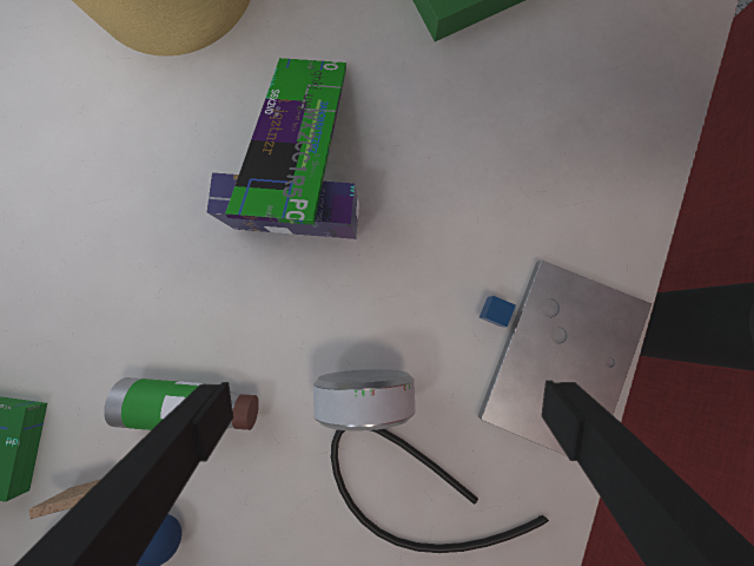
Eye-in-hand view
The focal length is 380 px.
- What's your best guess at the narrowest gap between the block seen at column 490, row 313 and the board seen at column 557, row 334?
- about 1.0 cm
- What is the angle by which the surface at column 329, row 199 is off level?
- about 0°
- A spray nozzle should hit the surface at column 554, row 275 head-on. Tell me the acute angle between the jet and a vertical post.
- about 0°
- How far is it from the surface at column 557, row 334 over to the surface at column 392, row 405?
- about 17.8 cm
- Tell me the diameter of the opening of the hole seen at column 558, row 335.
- about 1.5 cm
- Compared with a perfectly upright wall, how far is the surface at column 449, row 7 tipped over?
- about 89°
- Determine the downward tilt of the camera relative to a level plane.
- about 84°
